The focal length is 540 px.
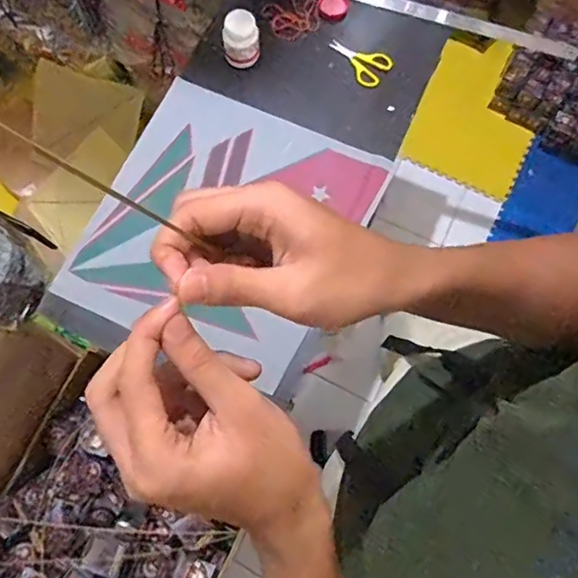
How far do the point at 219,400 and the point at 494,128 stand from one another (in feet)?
5.384

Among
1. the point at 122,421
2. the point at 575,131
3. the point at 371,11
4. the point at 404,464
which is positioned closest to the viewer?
the point at 122,421

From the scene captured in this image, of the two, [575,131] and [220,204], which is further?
[575,131]

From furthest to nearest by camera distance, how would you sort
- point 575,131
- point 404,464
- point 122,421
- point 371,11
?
1. point 575,131
2. point 371,11
3. point 404,464
4. point 122,421

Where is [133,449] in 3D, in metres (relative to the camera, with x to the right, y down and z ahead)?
(-0.071, 0.072, 0.252)

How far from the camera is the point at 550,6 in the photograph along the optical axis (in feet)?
5.296

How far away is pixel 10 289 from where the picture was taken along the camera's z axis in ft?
2.570

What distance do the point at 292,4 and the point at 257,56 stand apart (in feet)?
0.491

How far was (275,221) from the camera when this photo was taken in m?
0.263

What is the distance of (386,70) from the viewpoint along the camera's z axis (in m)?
0.906

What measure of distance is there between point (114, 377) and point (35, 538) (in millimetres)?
888

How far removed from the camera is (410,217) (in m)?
1.597

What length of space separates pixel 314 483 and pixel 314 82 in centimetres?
79.3

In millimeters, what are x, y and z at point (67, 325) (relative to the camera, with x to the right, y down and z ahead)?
(-344, 53, 836)

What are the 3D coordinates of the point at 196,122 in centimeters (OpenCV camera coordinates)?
(-16.8, -30.7, 95.8)

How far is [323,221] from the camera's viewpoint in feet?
0.879

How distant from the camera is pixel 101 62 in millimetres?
1415

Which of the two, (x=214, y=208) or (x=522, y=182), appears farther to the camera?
(x=522, y=182)

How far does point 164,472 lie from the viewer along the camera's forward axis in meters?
0.254

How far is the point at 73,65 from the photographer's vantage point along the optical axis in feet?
4.719

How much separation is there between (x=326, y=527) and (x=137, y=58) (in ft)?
4.442

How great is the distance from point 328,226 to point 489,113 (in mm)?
1616
